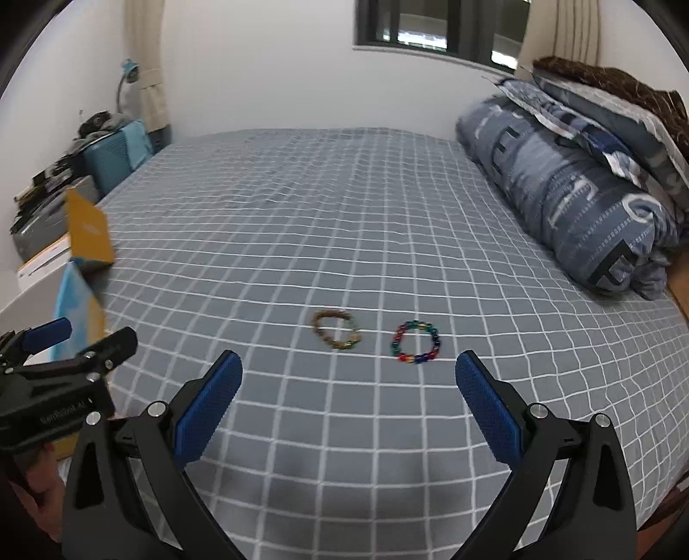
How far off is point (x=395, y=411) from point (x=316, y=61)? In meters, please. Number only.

1.179

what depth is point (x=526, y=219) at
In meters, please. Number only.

0.562

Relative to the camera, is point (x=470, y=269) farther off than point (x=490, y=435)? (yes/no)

Yes

